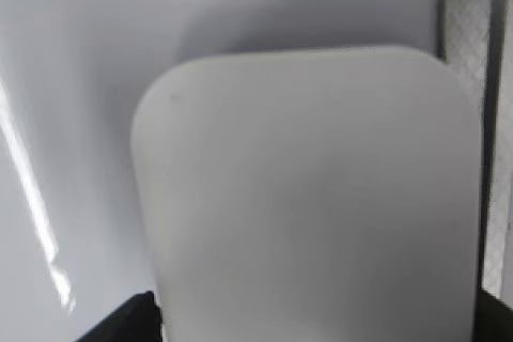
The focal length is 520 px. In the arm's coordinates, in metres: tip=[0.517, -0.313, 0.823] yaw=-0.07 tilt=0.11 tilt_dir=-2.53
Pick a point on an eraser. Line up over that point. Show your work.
Eraser: pixel (308, 254)
Where the gripper would land: (305, 324)
Error right in the picture ≈ 0.001 m
Error up in the picture ≈ 0.027 m
Picture right, in the arm's axes = (cos(yaw), sin(yaw)) = (cos(-0.07), sin(-0.07)) = (0.998, -0.070)
Picture up, in the arm's axes = (-sin(yaw), cos(yaw)) = (0.070, 0.998)
Move = error right · picture right + error up · picture up = 0.001 · (0.998, -0.070) + 0.027 · (0.070, 0.998) = (0.003, 0.027) m
New position = tip + move = (0.517, -0.313) + (0.003, 0.027) = (0.520, -0.286) m
Distance to move = √(0.003² + 0.027²) = 0.027 m
Lined up before moving (within 0.02 m)? 0.027 ≥ 0.02, so no
